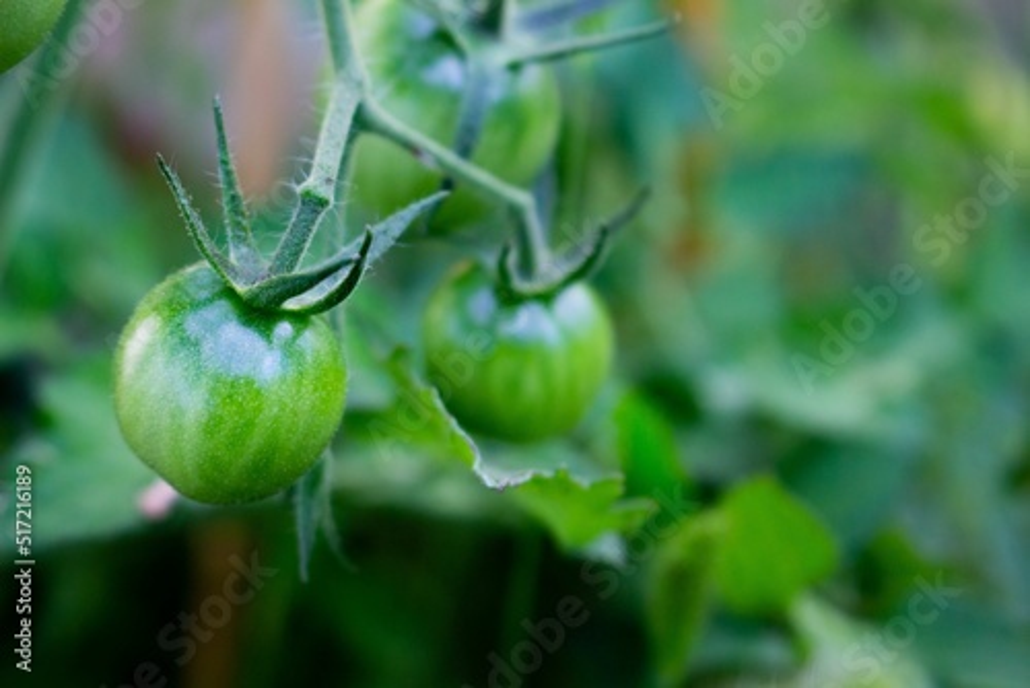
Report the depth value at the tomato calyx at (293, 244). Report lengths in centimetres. 26.6
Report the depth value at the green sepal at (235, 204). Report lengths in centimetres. 26.8
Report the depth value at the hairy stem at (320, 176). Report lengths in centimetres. 26.7
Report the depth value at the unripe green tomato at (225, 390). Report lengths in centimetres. 26.8
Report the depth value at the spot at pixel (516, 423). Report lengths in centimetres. 34.0
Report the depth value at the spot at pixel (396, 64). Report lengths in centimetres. 32.5
